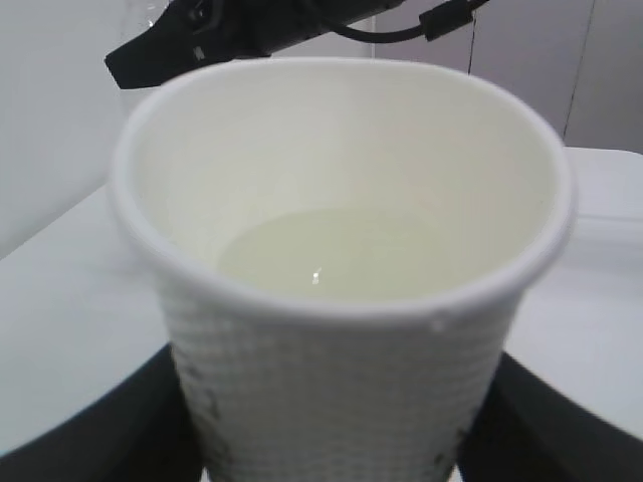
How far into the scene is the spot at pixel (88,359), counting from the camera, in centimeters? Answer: 33.3 centimeters.
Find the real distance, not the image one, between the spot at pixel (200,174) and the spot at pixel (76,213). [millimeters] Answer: 451 millimeters.
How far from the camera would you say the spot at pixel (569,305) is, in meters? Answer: 0.357 meters.
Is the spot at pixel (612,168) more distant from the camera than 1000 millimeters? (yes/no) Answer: No.
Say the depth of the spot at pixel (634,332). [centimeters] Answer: 33.2 centimeters.
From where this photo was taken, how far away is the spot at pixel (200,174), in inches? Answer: 4.5 inches.
